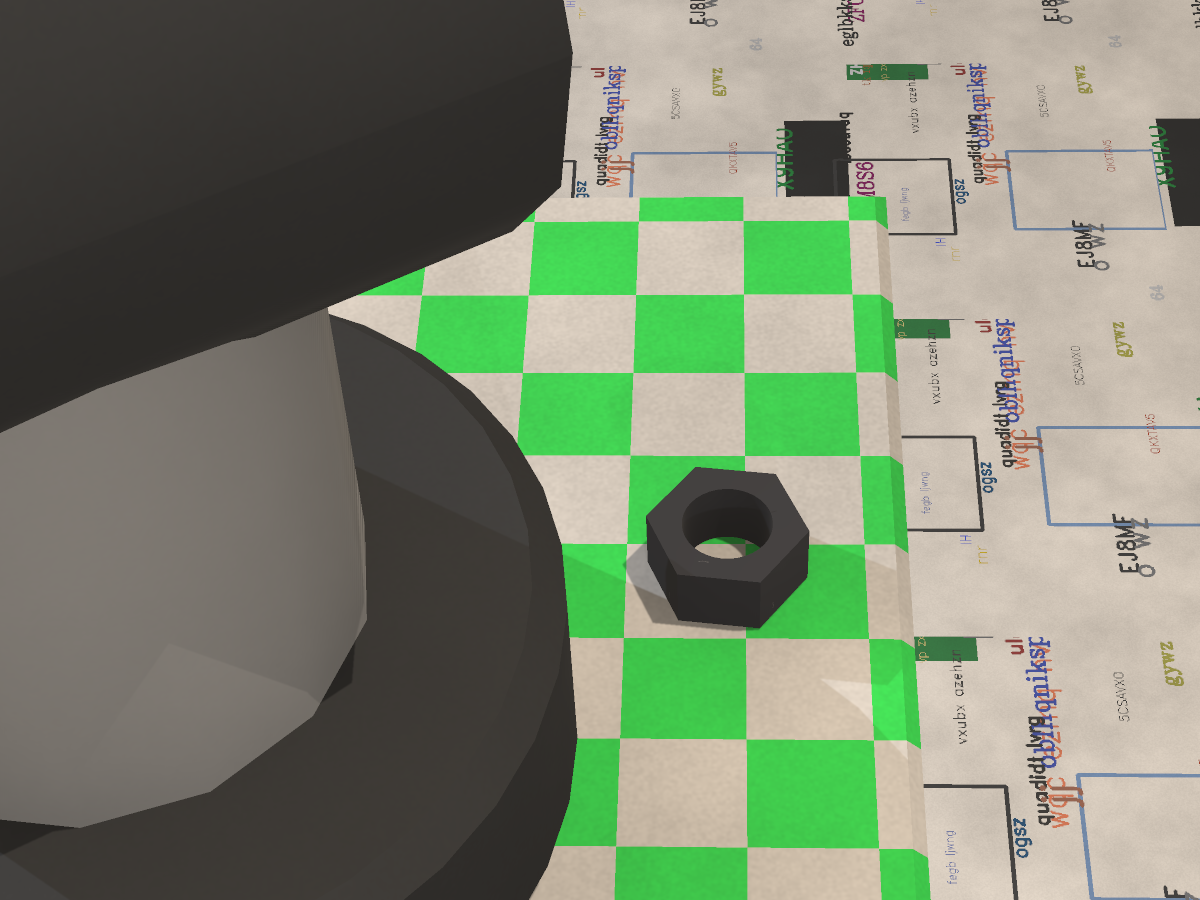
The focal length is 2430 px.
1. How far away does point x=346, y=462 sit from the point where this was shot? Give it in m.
Maybe 0.278 m.
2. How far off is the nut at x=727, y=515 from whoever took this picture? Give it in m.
The depth is 0.337 m.
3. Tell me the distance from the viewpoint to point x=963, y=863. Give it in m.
That's 1.044 m.
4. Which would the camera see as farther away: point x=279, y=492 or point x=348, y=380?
Farther: point x=348, y=380
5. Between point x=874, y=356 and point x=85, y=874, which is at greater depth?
Point x=874, y=356 is the farther one.
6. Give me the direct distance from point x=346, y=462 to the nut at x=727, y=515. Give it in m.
My estimate is 0.075 m.
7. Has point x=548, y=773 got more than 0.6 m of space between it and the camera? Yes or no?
No.
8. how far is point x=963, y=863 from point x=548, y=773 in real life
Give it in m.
Straight line: 0.782 m.
